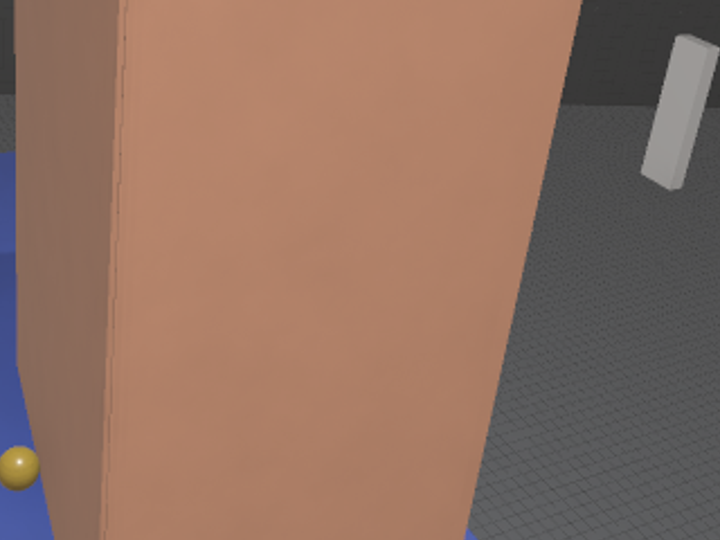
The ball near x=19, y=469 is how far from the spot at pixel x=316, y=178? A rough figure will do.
approx. 20 inches

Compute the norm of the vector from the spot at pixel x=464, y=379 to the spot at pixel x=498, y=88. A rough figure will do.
approx. 9 inches

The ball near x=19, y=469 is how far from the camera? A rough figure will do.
approx. 39 inches

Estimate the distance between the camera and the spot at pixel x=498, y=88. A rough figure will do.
approx. 26 inches

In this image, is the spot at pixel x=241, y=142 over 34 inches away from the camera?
no

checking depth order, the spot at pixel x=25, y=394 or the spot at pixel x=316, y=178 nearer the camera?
the spot at pixel x=316, y=178

